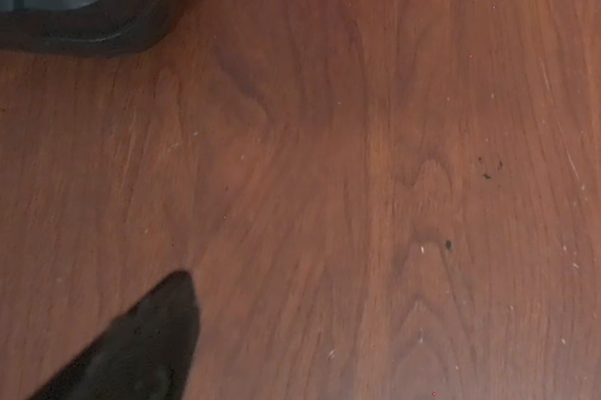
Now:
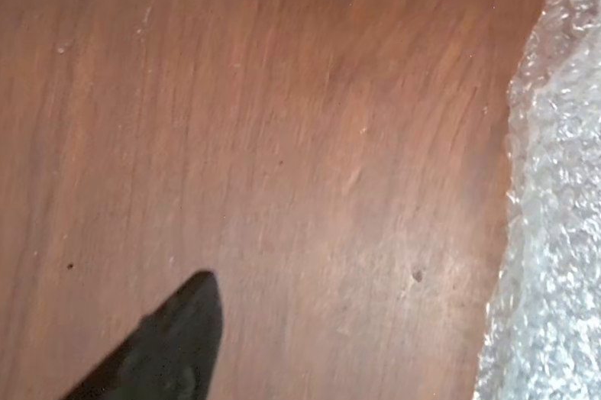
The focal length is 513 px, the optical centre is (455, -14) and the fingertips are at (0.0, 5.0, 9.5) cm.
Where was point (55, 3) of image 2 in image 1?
out of view
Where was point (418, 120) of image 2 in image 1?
[266, 383]
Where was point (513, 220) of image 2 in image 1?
out of view
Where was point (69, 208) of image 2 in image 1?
out of view
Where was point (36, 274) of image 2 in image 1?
out of view
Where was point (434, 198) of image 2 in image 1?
out of view
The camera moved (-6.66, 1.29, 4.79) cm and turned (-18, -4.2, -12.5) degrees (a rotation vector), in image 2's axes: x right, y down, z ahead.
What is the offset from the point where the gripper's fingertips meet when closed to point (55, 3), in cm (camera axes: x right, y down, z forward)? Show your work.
In image 1: out of view, so can't triangulate
Depth by eye ≈ 16.8 cm
Right of the camera = (x − centre x) × depth / focal length = (55 − 455) × 16.8 / 513 = -13.1 cm
Down from the camera = (y − centre y) × depth / focal length = (3 − (-14)) × 16.8 / 513 = 0.6 cm
From the fingertips = (right, down, depth) − fingertips = (-13.1, 0.6, 16.8) − (0.0, 5.0, 9.5) = (-13.1, -4.4, 7.3) cm
If I closed now, would that point be between the fingertips? no
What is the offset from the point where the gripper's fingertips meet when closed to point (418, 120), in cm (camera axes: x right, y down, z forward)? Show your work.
In image 1: (266, 383)
Lens distortion: small
With the camera's turn undone = (266, 383) rotated by (18, 4.2, 12.5) degrees = (281, 129)
Disparity in x = 281 − 418 = -137 px
Pixels from centre = 281 − 455 = -174 px
Depth = (focal length × move right − pixels from centre × move ahead) / disparity = (513 × (-6.66) − (-174) × 4.79) / (-137) = (-3416.58 − (-833.46)) / (-137) = -2583.12 / (-137) = 18.9 cm
Right of the camera ≈ -1.3 cm
Down from the camera ≈ 4.6 cm
From the fingertips = (right, down, depth) − fingertips = (-1.3, 4.6, 18.9) − (0.0, 5.0, 9.5) = (-1.3, -0.4, 9.4) cm
If I closed now, would that point be between the fingertips? no
